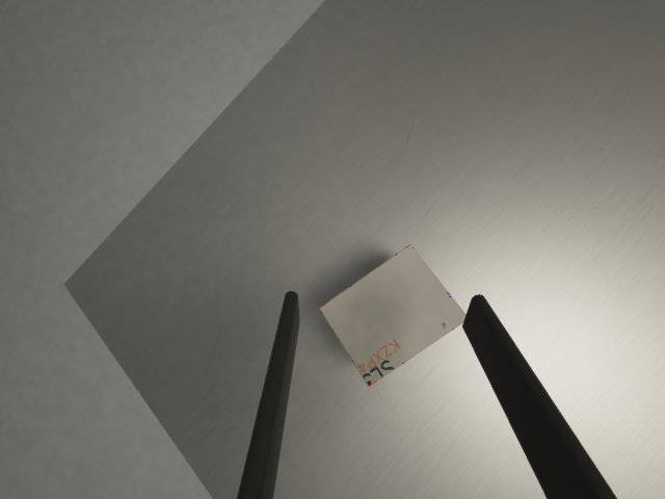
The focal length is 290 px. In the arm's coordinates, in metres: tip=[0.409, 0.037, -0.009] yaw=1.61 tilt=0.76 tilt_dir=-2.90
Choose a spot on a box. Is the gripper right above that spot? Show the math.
Box: pixel (392, 314)
Where the gripper would land if lowered straight down: (384, 309)
Error right in the image ≈ 0.005 m
Error up in the image ≈ -0.004 m
Image right, in the arm's axes = (cos(yaw), sin(yaw)) = (cos(1.61), sin(1.61)) = (-0.039, 0.999)
Image up, in the arm's axes = (-sin(yaw), cos(yaw)) = (-0.999, -0.039)
Move = error right × image right + error up × image up = 0.005 × (-0.039, 0.999) + (-0.004) × (-0.999, -0.039) = (0.004, 0.005) m
Target = tip + move = (0.409, 0.037) + (0.004, 0.005) = (0.413, 0.042) m
Distance to move = √(0.004² + 0.005²) = 0.006 m
Lined up (within 0.02 m)? 0.006 < 0.02, so yes
